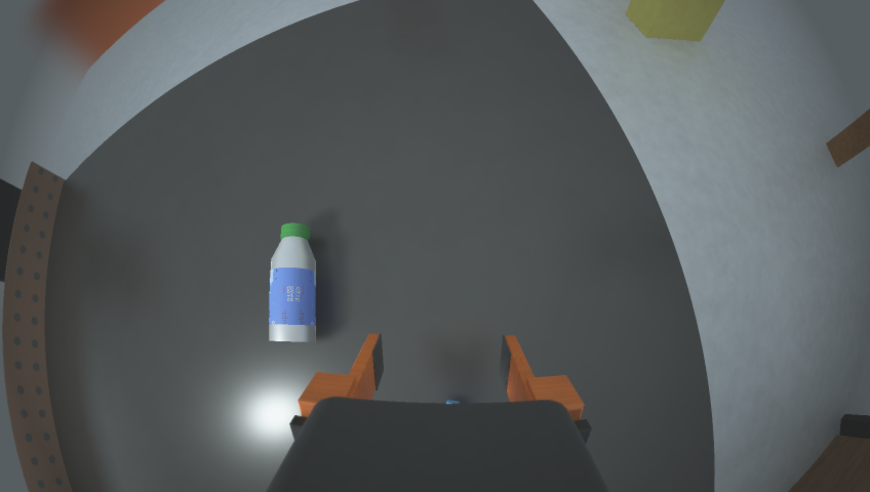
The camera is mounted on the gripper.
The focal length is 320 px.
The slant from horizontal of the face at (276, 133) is 0 deg.
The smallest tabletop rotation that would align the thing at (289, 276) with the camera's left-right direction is 87 deg.
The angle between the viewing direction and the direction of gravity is 16 deg.
